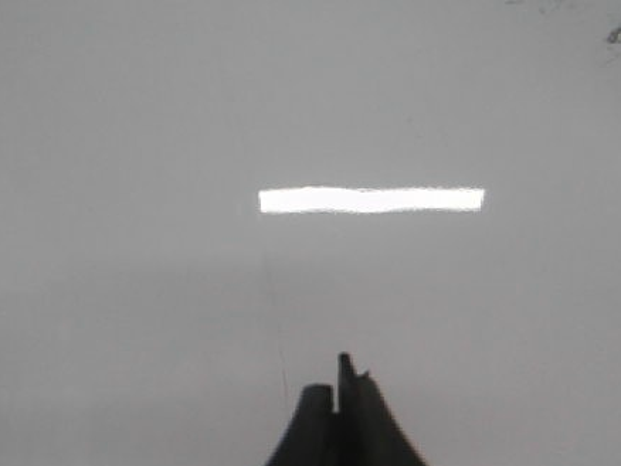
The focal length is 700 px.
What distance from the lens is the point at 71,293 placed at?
342 millimetres

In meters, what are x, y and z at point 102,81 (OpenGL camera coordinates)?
(-0.101, 0.073, -0.344)

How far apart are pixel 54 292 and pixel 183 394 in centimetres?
7.9

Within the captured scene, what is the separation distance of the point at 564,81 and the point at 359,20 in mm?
105

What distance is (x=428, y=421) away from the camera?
1.116 feet

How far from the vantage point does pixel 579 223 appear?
341mm

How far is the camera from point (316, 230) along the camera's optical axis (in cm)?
34.2

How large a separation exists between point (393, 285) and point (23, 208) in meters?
0.183

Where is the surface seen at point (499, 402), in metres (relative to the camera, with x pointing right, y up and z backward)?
(0.093, -0.084, -0.340)

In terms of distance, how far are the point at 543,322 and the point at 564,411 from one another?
0.148 feet

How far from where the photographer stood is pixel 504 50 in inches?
13.49

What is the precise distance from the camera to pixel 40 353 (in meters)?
0.342

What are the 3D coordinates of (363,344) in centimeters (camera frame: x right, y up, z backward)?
(2.6, -5.5, -34.1)

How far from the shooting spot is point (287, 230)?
13.47 inches

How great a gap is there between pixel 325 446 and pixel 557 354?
0.280 metres

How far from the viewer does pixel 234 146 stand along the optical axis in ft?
1.126

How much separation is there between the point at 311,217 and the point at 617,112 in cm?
15.9

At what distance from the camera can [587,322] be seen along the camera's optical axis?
340 mm
